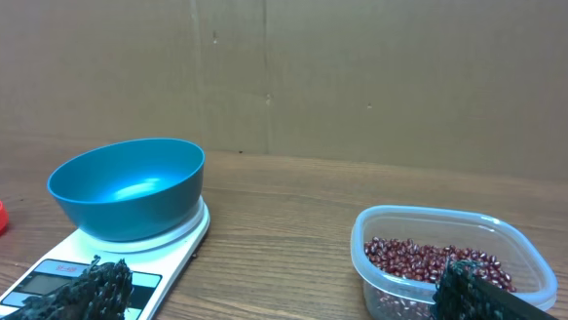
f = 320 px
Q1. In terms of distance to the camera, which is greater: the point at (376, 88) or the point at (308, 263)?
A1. point at (376, 88)

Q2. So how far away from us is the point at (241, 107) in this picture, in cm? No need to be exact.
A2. 63

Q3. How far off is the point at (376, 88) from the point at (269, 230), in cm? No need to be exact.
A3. 32

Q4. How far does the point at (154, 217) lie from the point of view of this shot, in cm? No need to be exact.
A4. 33

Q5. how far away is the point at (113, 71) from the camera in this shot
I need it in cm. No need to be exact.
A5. 66

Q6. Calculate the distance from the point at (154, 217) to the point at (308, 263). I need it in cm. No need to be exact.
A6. 18

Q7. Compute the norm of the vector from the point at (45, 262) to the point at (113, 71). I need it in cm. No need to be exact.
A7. 45

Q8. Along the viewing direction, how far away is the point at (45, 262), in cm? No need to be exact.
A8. 34

